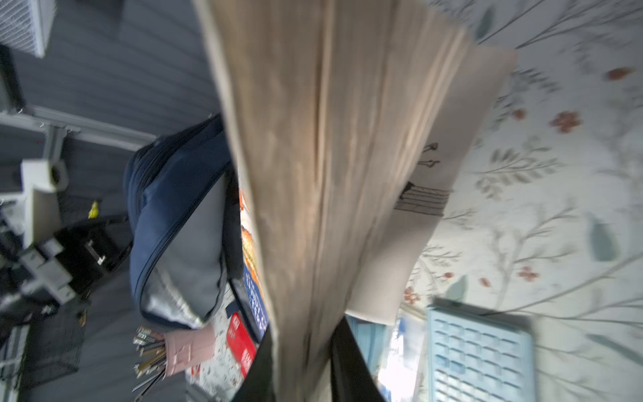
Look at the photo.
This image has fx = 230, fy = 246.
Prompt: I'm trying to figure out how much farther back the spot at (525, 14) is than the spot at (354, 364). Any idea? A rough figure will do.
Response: approx. 0.15 metres

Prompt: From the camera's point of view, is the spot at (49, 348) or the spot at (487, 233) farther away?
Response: the spot at (49, 348)

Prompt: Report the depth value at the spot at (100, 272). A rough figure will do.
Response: approx. 0.25 metres

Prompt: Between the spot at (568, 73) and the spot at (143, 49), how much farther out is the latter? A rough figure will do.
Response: approx. 0.28 metres

